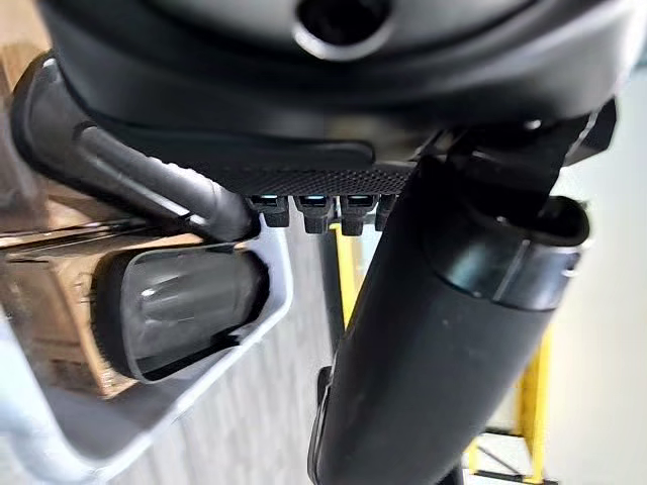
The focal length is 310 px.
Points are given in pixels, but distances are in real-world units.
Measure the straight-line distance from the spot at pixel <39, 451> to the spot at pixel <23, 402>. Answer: 39 millimetres
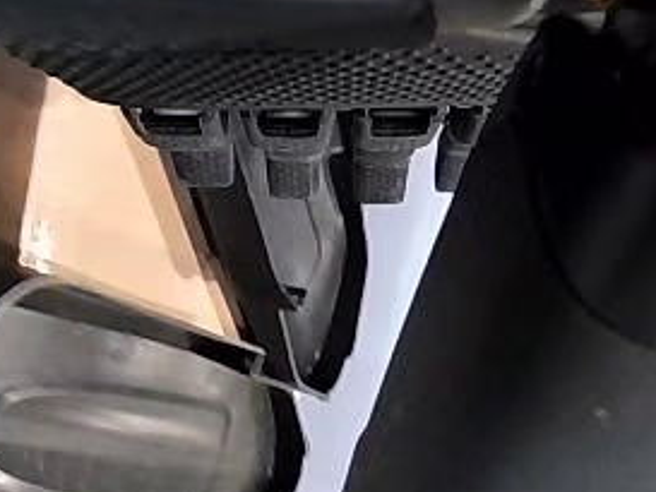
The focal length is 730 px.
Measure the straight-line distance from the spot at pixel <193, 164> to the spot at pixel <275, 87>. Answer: 64 millimetres
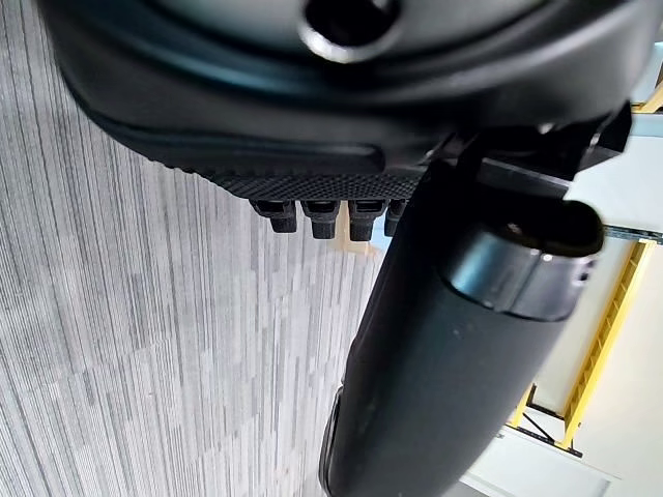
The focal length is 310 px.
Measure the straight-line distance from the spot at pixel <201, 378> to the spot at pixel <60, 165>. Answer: 670 millimetres
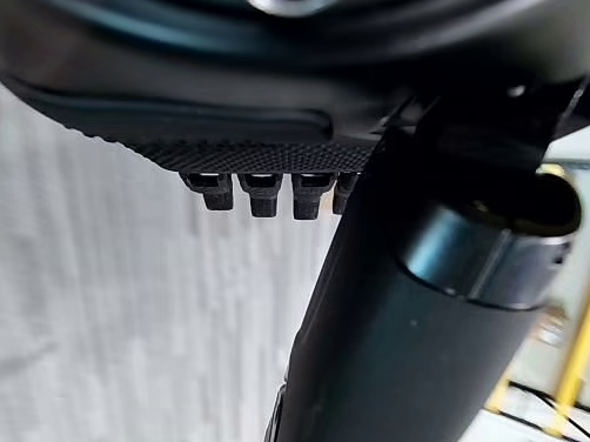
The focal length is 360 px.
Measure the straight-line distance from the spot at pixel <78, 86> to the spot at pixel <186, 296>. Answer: 933 millimetres
